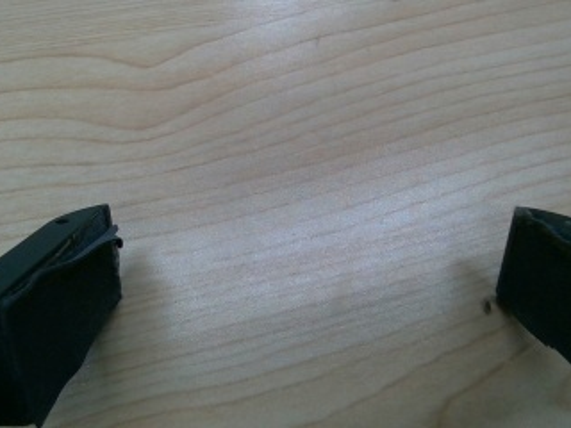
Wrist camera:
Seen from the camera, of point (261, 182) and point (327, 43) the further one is point (327, 43).
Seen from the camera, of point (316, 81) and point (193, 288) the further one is point (316, 81).
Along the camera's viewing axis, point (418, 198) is 5.1 inches out.
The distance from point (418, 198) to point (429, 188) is 0.2 inches.
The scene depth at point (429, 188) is 5.2 inches.
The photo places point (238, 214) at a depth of 5.0 inches.
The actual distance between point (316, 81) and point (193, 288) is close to 3.5 inches.
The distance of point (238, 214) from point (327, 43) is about 3.1 inches.
